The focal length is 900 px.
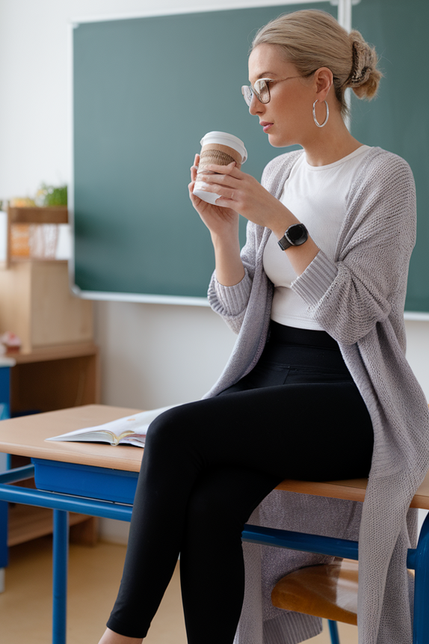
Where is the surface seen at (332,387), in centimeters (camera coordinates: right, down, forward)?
(20, 11, 156)

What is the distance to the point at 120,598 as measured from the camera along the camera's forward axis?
1.42m

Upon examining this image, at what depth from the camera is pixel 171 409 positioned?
1.49 m

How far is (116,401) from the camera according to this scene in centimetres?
366

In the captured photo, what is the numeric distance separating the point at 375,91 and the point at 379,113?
44.5 inches

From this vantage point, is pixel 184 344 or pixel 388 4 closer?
pixel 388 4

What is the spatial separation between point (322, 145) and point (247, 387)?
0.50 m

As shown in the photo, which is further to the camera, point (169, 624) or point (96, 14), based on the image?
point (96, 14)

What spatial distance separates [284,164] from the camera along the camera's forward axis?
1.93 metres

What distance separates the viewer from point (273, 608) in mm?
1866

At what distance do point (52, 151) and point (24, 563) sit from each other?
1604mm

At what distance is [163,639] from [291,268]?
1.48m

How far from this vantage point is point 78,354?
3525 millimetres

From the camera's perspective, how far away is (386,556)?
4.78 feet

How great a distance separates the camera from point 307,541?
1.51 meters

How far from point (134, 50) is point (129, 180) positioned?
1.54ft

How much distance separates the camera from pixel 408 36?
2848mm

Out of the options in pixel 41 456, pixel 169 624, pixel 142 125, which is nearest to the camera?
pixel 41 456

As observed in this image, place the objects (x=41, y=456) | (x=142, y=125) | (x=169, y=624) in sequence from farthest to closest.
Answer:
(x=142, y=125) > (x=169, y=624) > (x=41, y=456)

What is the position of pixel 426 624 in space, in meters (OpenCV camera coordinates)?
(0.33, 0.47, 1.37)

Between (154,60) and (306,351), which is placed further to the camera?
(154,60)

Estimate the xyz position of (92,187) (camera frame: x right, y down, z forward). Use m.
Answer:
(-0.46, -0.51, 3.45)

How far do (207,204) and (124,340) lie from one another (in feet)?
6.51
